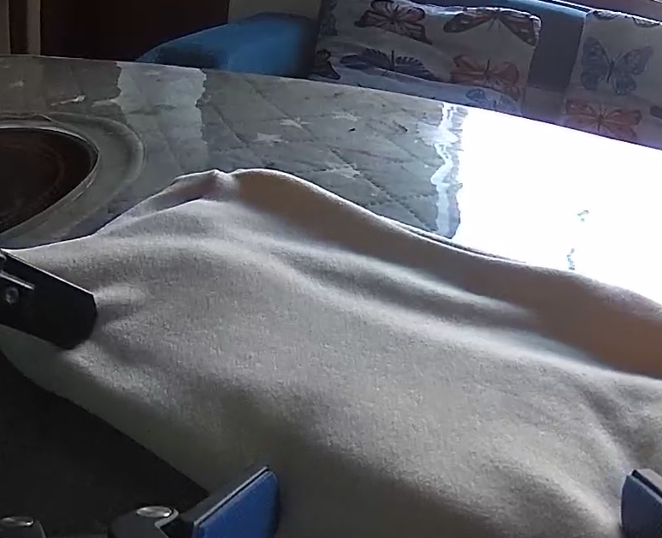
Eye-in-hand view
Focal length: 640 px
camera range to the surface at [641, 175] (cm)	45.4
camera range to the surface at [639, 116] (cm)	156.2
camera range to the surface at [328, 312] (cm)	21.2
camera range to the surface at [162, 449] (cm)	17.0
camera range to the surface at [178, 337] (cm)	19.3
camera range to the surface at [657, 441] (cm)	15.5
